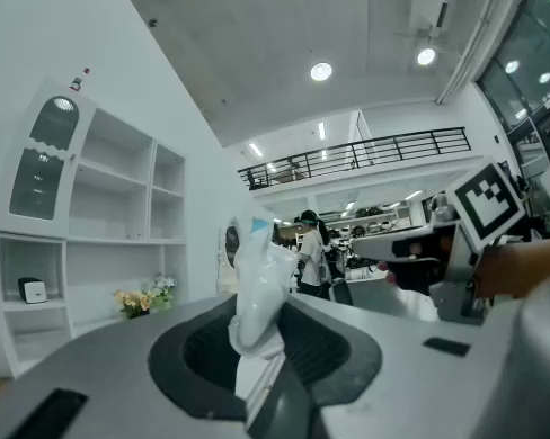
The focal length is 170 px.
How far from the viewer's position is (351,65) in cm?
349.3

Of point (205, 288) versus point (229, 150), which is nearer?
point (205, 288)

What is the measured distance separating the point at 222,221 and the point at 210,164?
2.247 ft

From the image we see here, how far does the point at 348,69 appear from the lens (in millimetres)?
3596

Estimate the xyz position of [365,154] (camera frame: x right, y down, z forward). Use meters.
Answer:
(2.541, -1.756, 4.233)

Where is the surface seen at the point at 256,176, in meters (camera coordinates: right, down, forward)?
(-0.580, -1.376, 5.199)

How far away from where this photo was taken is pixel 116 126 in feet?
2.053

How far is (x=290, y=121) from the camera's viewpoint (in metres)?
4.748

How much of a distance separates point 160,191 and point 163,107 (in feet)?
3.007

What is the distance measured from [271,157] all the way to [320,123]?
2167 mm

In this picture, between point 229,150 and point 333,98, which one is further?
point 229,150

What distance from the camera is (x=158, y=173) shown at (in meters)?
1.097

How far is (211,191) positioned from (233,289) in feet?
3.549

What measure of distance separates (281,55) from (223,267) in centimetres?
513.0

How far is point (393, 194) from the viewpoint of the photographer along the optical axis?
473.7 cm

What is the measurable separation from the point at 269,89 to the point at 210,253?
5040 mm

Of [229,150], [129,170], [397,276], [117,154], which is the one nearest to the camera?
[397,276]

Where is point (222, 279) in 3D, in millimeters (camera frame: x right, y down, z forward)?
(-552, 654, 1715)

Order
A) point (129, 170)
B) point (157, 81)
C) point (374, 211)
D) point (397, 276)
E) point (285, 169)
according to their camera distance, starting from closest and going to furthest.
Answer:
point (397, 276) < point (129, 170) < point (157, 81) < point (374, 211) < point (285, 169)

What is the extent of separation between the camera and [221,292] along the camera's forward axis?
1.637 m

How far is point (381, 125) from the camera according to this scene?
4.287 m

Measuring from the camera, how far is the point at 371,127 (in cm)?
438.4

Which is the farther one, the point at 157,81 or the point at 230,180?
the point at 230,180
